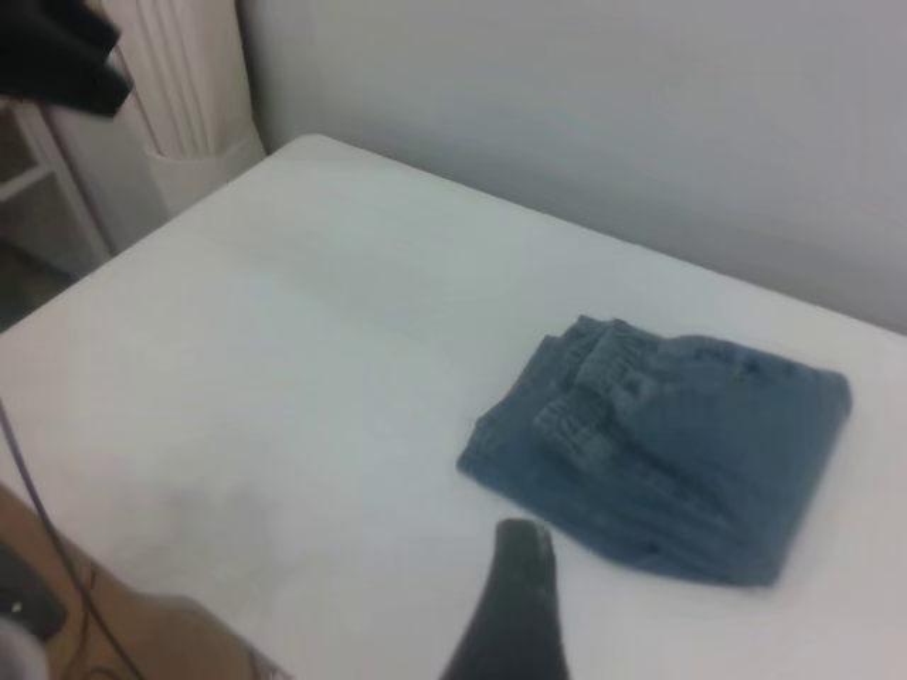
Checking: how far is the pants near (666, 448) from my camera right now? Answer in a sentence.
The z-distance from the camera to the pants near (666, 448) is 67.8 centimetres.
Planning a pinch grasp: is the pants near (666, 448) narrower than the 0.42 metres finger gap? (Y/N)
Y
